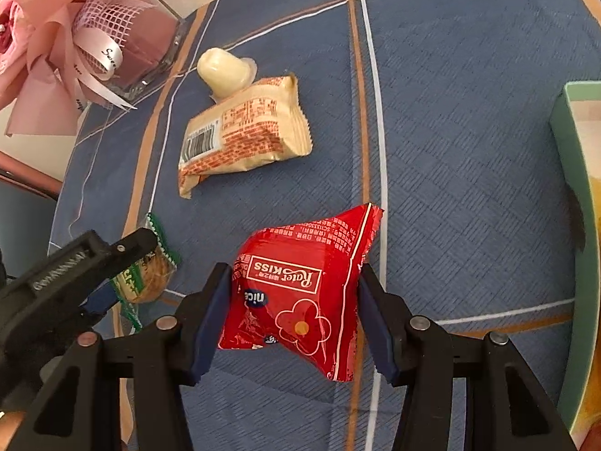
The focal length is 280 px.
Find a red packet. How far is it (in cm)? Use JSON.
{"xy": [296, 275], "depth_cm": 9.6}
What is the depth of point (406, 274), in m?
0.116
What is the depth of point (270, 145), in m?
0.148
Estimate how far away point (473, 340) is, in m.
0.064
